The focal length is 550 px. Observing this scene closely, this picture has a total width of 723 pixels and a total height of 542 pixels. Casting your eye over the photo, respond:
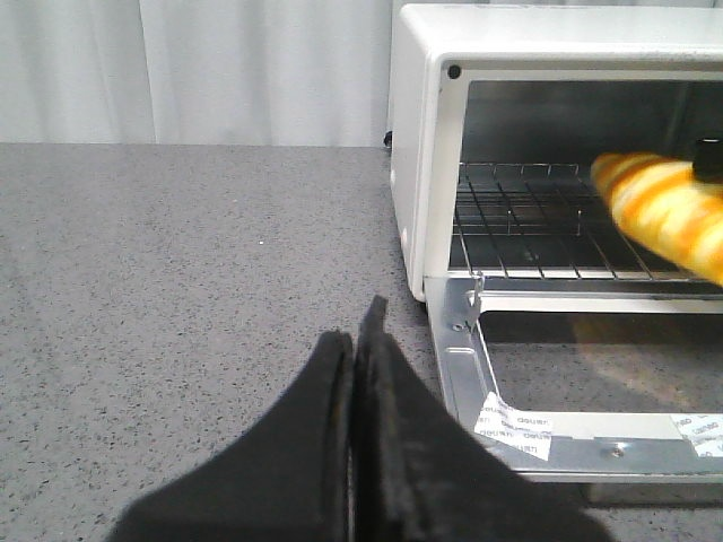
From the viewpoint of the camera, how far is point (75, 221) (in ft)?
1.841

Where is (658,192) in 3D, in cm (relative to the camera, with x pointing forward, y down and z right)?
(35.9, -3.4, 19.0)

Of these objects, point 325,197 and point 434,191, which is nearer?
point 434,191

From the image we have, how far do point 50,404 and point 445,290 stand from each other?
265 mm

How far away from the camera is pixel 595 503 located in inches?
11.45

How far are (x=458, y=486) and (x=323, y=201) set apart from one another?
0.554 metres

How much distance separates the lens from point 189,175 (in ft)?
2.185

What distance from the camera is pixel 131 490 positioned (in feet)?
0.972

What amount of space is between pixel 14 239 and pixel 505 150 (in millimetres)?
501

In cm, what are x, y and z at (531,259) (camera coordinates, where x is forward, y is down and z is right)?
(47.0, 1.1, 14.3)

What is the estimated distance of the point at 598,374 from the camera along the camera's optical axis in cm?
37.5

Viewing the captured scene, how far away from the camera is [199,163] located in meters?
0.702

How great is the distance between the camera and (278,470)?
6.6 centimetres

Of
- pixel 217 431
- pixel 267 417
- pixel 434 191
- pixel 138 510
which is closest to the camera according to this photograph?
pixel 138 510

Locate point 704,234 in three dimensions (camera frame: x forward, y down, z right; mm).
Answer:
(333, -7, 204)

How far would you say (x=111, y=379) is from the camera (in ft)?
1.207

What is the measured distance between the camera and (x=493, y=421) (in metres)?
0.290

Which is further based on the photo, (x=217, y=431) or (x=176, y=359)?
(x=176, y=359)

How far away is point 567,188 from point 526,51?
0.300 m

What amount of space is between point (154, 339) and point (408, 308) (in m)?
0.191

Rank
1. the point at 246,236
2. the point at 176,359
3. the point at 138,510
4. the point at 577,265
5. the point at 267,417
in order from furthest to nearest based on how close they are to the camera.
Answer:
the point at 246,236 → the point at 577,265 → the point at 176,359 → the point at 267,417 → the point at 138,510

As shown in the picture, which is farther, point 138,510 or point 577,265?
point 577,265

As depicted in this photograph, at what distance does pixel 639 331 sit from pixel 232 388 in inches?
11.70
